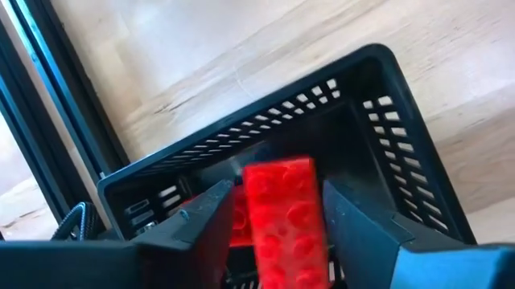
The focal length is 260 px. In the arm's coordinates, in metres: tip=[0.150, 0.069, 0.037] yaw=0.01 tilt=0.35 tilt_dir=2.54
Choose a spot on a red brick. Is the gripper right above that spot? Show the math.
Red brick: at (281, 213)
Spot straight below the gripper: (285, 189)
Gap right in the picture ≈ -0.001 m
Gap up in the picture ≈ -0.011 m
Picture right, in the arm's axes = (cos(yaw), sin(yaw)) = (cos(0.01), sin(0.01)) = (1.000, 0.010)
Picture up, in the arm's axes = (-sin(yaw), cos(yaw)) = (-0.010, 1.000)
Move = gap right × picture right + gap up × picture up = -0.001 × (1.000, 0.010) + (-0.011) × (-0.010, 1.000) = (-0.001, -0.011) m
New position = tip + move = (0.150, 0.069) + (-0.001, -0.011) = (0.149, 0.058) m
Distance to move = √((-0.001)² + (-0.011)²) = 0.011 m
Lined up (within 0.02 m)? 0.011 < 0.02, so yes
